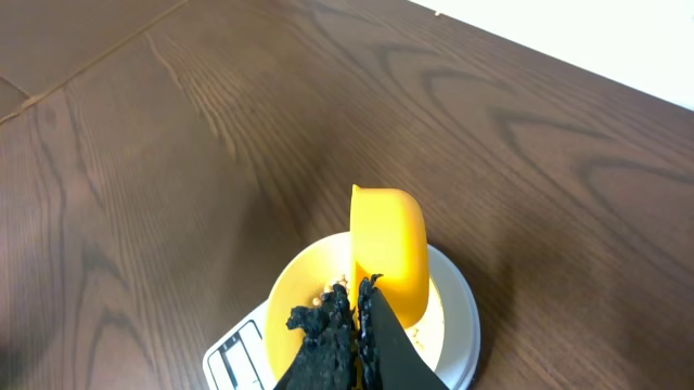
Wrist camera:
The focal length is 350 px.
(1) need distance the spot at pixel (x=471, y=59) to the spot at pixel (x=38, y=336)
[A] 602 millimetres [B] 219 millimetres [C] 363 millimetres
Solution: [A]
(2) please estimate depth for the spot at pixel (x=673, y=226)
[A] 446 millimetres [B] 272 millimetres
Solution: [B]
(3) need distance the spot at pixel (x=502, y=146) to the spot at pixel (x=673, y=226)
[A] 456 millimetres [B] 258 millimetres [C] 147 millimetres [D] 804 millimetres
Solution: [C]
